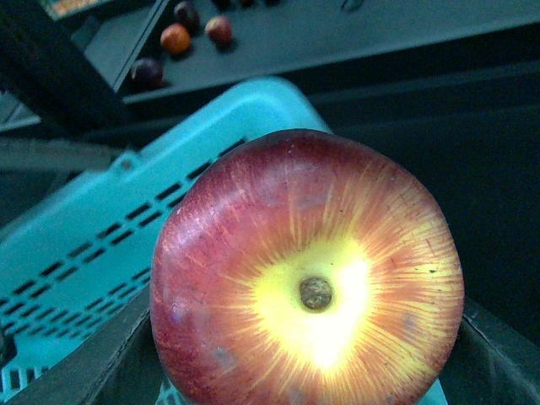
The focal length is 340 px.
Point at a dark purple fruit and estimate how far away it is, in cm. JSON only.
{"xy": [145, 71], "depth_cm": 88.2}
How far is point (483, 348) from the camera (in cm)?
6.8
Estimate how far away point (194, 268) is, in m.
0.064
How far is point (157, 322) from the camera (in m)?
0.070
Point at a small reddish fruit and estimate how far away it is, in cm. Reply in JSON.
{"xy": [220, 29], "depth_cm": 90.2}
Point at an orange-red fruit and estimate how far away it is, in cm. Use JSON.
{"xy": [175, 38], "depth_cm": 95.7}
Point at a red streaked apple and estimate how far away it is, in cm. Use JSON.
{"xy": [308, 279], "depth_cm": 6.6}
